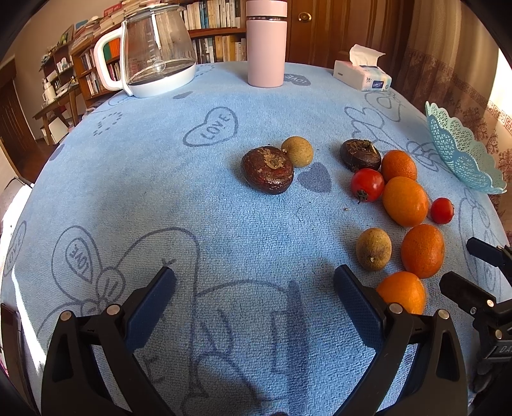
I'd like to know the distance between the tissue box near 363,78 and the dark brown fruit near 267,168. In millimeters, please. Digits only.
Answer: 364
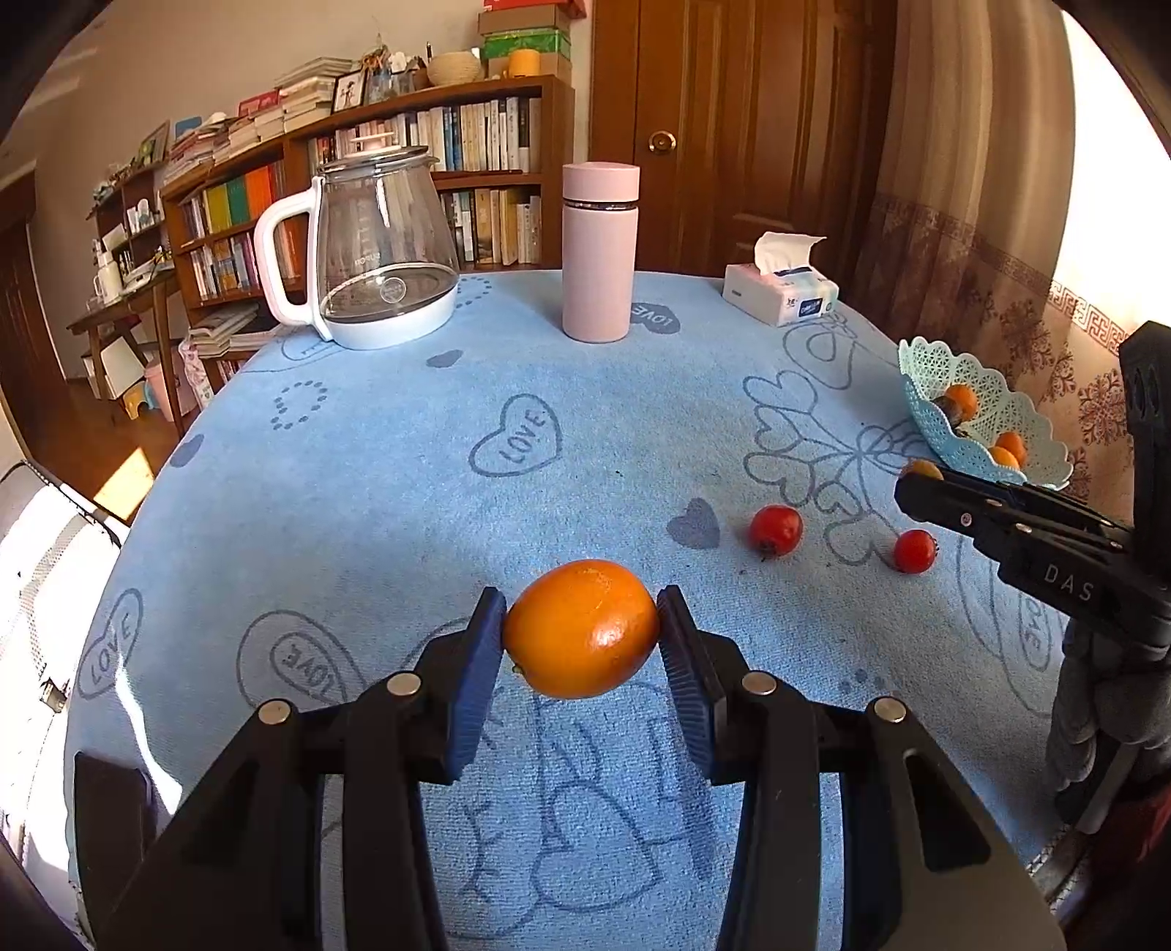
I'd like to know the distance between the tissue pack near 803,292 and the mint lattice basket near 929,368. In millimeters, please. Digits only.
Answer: 169
